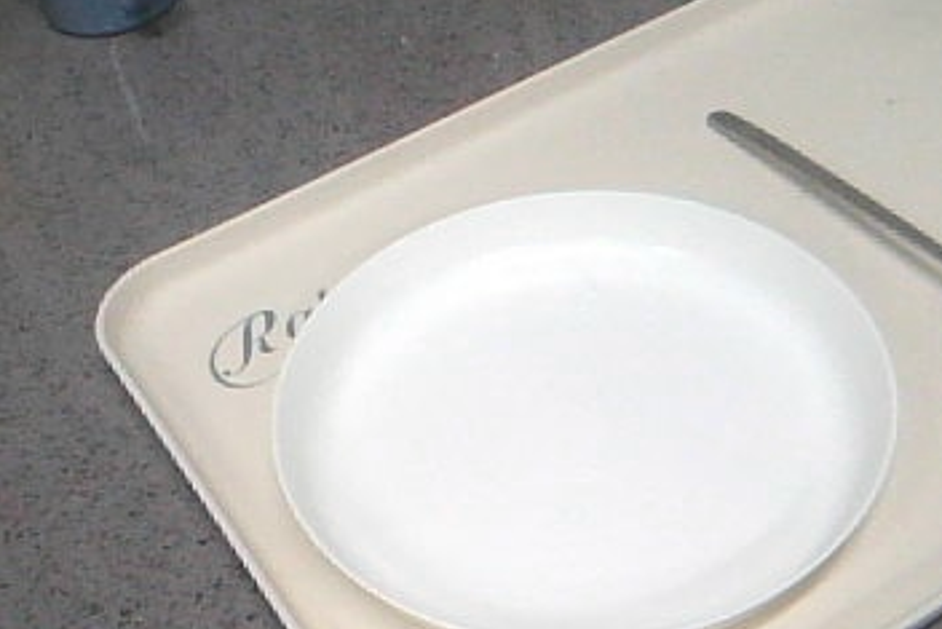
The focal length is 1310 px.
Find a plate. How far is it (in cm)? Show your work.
Pixel: (582, 424)
Edges: (274, 422), (895, 422)
Size in pixels = 895 - 274 = 621 px
True size ≈ 18.2 cm
Distance from the camera = focal length * true size / size in pixels = 1310 * 18.2 / 621 = 38.4 cm
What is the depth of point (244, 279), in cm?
47.2
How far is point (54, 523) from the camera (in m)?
0.410
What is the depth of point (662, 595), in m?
0.362
